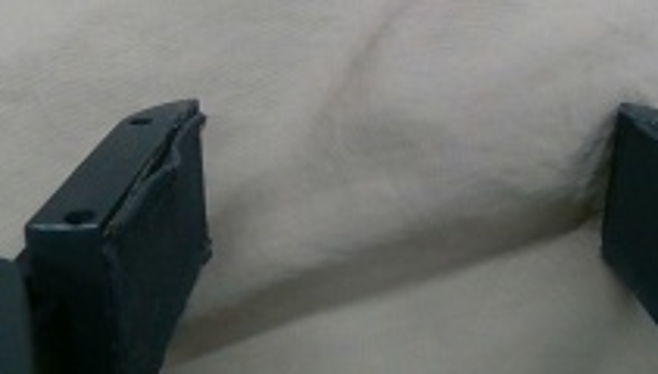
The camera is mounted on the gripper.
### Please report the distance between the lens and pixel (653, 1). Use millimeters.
Somewhere near 133 millimeters.

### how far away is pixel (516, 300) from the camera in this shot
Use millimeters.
Its depth is about 121 millimeters.

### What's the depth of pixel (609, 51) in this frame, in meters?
It's about 0.124 meters away.

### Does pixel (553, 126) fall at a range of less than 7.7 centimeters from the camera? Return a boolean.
false

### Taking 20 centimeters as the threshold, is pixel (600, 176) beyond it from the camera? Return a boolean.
false

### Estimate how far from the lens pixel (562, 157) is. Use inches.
4.7 inches, roughly.

